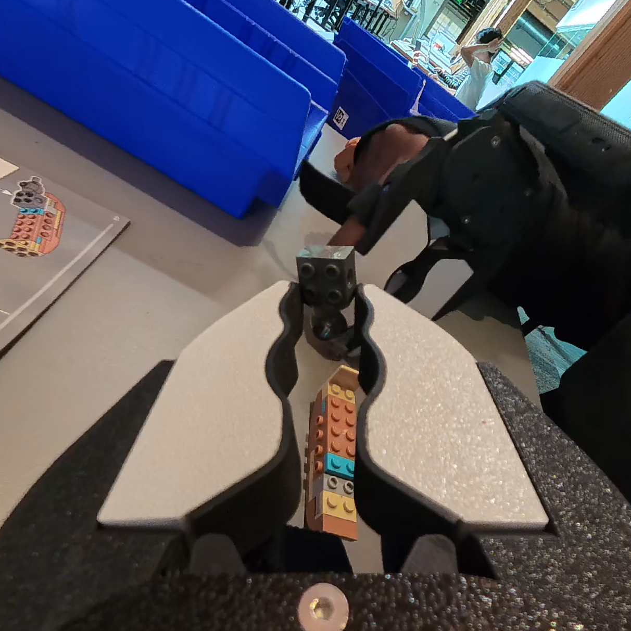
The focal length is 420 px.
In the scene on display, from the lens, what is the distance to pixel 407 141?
25.7 centimetres

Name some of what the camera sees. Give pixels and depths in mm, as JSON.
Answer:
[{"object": "dark studded brick", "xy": [326, 275], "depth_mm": 125}, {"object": "brown-and-tan brick model", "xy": [333, 447], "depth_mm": 182}, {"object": "desk", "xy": [56, 393], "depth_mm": 159}]

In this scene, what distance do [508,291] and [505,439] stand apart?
0.40 metres

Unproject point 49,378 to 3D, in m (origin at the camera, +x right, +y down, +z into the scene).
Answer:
(-0.100, 0.024, 0.162)

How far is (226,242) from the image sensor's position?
280mm

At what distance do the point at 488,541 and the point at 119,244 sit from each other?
22.4 centimetres

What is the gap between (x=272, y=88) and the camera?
24.0 centimetres

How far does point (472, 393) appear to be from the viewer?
8.3 cm

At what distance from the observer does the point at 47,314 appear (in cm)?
18.0

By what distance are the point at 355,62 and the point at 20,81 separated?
0.68 m

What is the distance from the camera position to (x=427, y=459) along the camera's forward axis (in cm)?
7.0

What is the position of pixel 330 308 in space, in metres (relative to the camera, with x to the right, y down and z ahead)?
(0.006, -0.002, 0.132)

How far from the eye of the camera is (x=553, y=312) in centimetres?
43.1

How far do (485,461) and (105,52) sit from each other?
290mm

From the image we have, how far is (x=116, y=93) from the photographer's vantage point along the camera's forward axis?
26.3 centimetres
